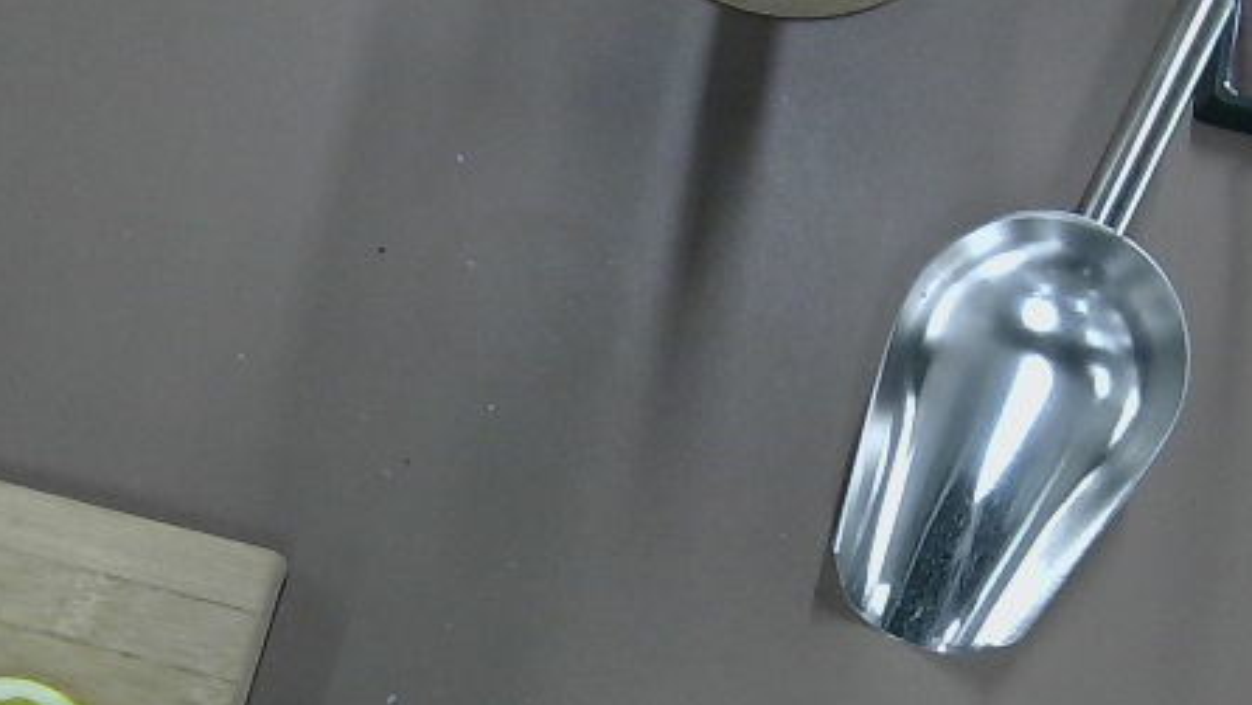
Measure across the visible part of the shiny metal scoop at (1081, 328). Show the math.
True span ≈ 8.9 cm
Edges: (954, 244), (1183, 396)
Apparent span = √((1183 - 954)² + (396 - 244)²) = 275 px
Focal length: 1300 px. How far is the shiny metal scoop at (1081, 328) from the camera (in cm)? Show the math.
Distance = focal length · true span / apparent span = 1300 · 8.9 / 275 = 42.1 cm
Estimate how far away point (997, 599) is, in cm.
42.8
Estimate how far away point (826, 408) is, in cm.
45.5
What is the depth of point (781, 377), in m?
0.456
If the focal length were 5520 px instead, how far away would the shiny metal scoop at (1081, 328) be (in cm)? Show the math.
Distance = focal length · true span / apparent span = 5520 · 8.9 / 275 = 178.6 cm
